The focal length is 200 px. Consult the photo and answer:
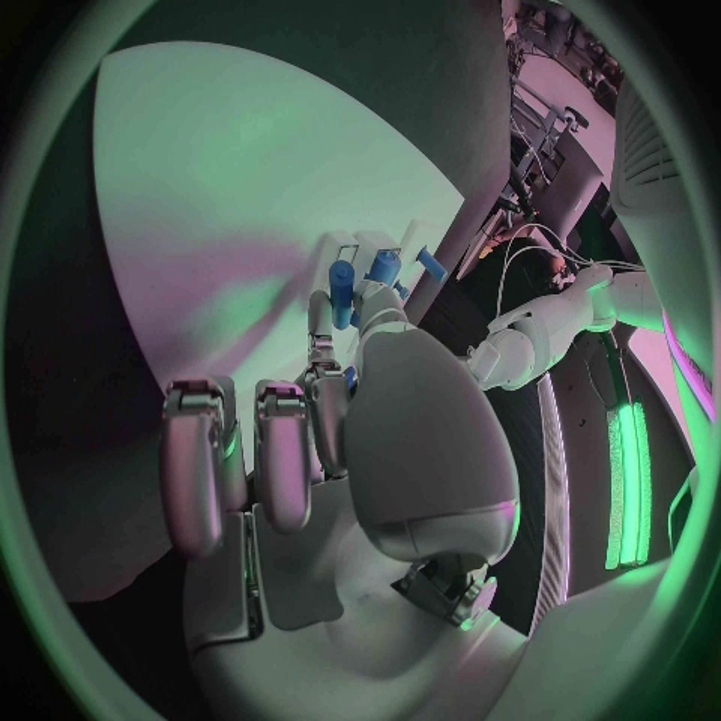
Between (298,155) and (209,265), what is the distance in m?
0.055

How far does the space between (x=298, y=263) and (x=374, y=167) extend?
7.0cm

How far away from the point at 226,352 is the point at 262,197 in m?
0.076

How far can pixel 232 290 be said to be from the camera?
0.293ft

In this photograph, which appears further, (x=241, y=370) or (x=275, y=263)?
(x=241, y=370)

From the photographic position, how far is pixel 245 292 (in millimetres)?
97

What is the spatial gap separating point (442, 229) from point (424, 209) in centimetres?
10.4

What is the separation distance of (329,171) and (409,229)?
12.6 cm

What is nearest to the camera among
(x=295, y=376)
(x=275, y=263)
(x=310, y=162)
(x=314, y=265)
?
(x=310, y=162)

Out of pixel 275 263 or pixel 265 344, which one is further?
pixel 265 344

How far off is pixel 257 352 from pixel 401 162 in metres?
0.153

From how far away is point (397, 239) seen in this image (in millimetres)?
188

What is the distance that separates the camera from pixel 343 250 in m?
0.118

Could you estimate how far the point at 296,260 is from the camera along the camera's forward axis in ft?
0.368

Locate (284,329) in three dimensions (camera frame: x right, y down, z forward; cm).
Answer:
(-5.3, -1.8, 14.6)

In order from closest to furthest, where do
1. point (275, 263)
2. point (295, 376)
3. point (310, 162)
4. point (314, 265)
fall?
1. point (310, 162)
2. point (275, 263)
3. point (314, 265)
4. point (295, 376)

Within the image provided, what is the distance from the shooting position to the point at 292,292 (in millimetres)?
127

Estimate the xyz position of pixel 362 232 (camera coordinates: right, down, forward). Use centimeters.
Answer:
(0.6, -7.6, 13.8)

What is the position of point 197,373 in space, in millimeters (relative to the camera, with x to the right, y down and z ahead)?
(-95, 6, 99)

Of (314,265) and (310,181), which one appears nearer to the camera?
(310,181)

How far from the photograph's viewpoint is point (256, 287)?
10.1cm

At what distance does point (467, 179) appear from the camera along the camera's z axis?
227 mm

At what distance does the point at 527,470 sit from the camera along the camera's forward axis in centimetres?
143.3
